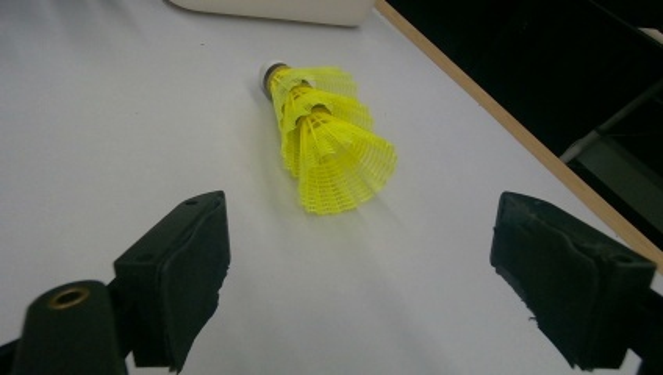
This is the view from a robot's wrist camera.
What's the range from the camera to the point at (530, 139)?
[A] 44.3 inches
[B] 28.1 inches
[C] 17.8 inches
C
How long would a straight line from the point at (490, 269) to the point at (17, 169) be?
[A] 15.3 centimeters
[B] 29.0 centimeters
B
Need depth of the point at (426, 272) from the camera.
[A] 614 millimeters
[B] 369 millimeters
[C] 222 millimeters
C
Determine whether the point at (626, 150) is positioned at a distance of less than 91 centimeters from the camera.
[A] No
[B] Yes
A
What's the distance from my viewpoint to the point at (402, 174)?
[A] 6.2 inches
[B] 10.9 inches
B
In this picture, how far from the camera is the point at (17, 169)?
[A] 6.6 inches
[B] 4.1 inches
A
